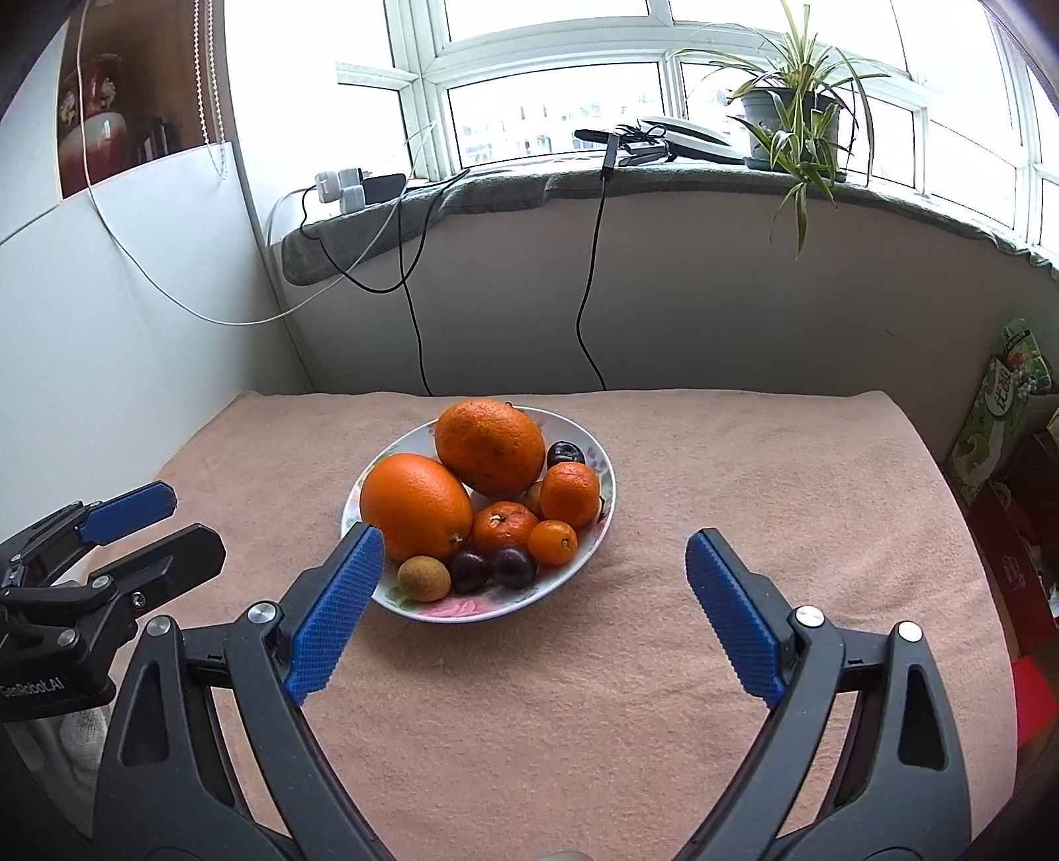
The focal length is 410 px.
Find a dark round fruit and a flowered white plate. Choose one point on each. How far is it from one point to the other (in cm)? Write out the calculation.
Dark round fruit: pixel (513, 566), depth ≈ 19.3 cm
Flowered white plate: pixel (494, 602), depth ≈ 19.3 cm
Offset across the image ≈ 2.3 cm
Depth offset = 19.3 − 19.3 = 0.0 cm
Distance = √(offset across the image² + depth offset²) = √(2.3² + 0.0²) = 2.3 cm
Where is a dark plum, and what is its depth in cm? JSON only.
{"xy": [468, 569], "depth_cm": 20.7}
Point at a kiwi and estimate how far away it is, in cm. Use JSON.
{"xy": [424, 581], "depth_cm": 19.2}
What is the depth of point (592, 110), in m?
0.937
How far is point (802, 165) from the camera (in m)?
0.239
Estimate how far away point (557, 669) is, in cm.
18.0
